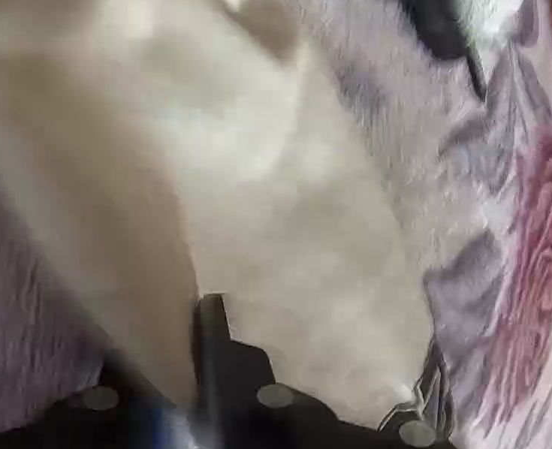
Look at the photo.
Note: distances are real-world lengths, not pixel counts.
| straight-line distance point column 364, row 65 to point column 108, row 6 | 13.5 centimetres. |
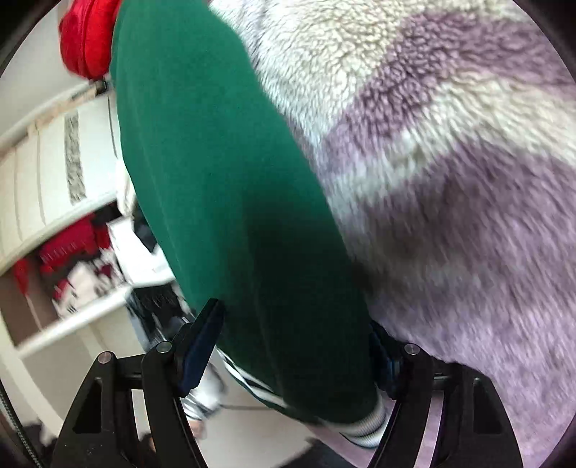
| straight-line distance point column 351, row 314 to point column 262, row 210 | 6.1 centimetres. |
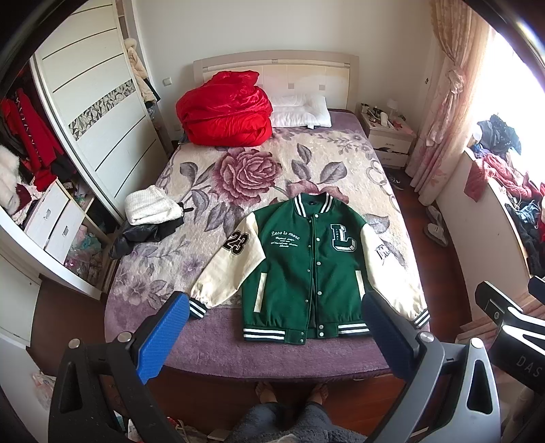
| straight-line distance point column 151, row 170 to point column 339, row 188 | 169.8 centimetres. |
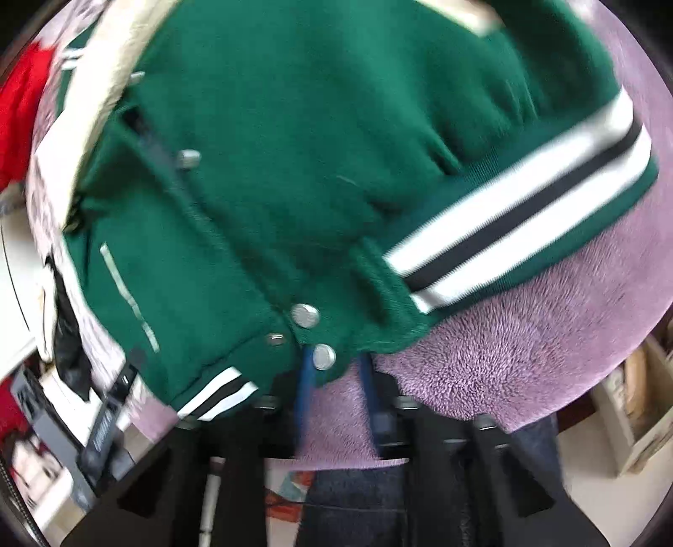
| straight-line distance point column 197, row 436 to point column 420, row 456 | 6.1 centimetres. |
